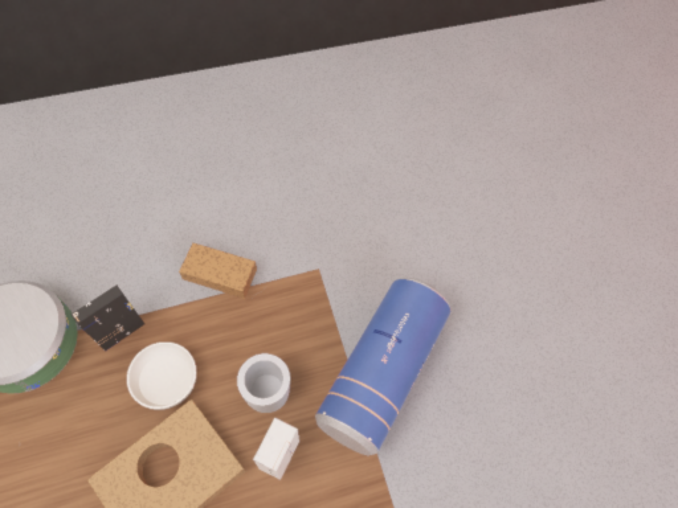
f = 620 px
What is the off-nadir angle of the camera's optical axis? ~27°
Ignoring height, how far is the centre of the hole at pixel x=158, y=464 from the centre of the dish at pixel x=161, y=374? ~7 cm
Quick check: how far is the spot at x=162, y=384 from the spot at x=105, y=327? ~6 cm
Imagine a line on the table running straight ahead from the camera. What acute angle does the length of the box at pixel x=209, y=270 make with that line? ~76°
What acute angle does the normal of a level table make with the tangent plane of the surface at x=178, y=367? ~89°
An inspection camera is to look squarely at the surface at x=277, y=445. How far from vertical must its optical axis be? ~0°
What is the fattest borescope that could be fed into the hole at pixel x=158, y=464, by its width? ~3 cm
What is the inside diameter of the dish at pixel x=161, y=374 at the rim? ~5 cm
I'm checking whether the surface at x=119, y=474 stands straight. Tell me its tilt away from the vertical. ~90°
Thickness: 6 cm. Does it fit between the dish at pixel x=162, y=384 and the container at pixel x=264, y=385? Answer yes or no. No
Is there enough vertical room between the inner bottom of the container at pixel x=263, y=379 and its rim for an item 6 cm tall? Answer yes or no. No
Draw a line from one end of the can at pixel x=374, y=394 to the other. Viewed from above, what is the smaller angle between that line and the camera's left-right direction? ~60°
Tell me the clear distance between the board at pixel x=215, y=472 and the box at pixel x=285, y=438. ~1 cm
